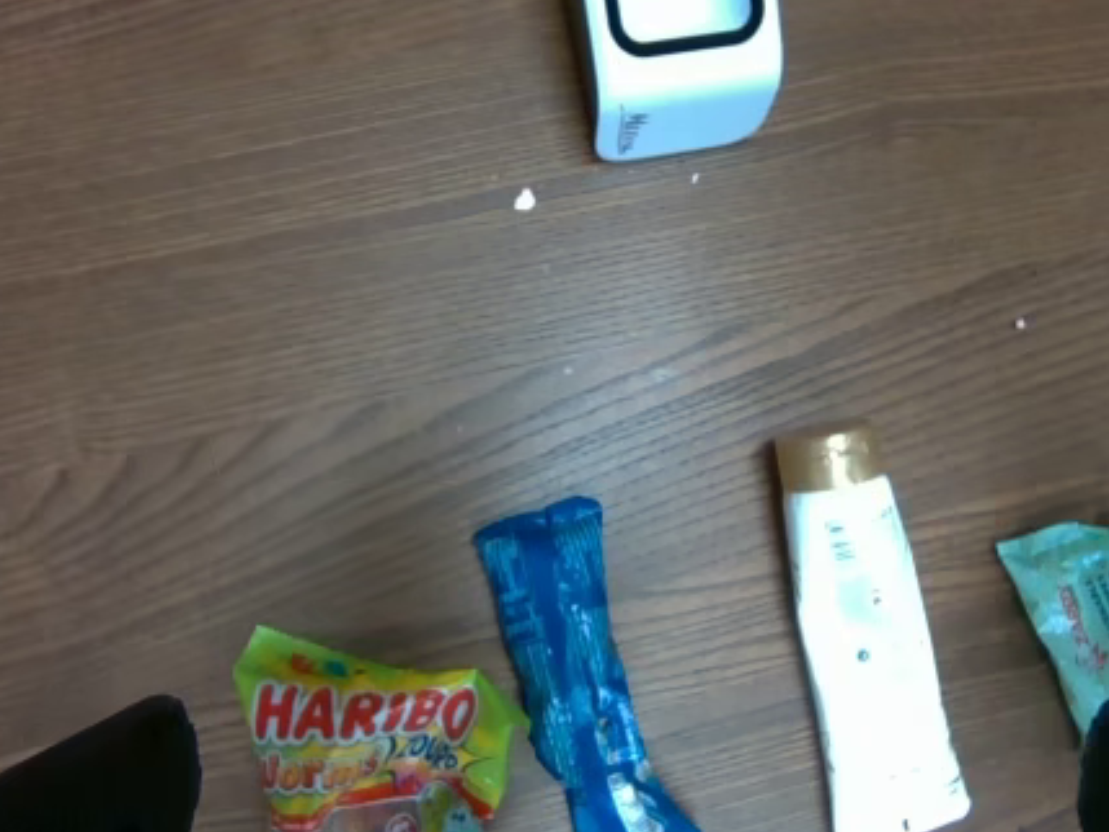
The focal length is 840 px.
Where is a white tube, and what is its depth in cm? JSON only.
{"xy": [862, 616], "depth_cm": 39.9}
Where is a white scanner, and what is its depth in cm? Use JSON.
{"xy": [683, 37], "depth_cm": 37.4}
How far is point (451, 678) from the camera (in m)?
0.37
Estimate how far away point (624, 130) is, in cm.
40.3
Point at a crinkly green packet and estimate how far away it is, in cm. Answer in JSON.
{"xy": [1092, 572], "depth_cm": 42.6}
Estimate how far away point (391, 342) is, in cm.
41.2
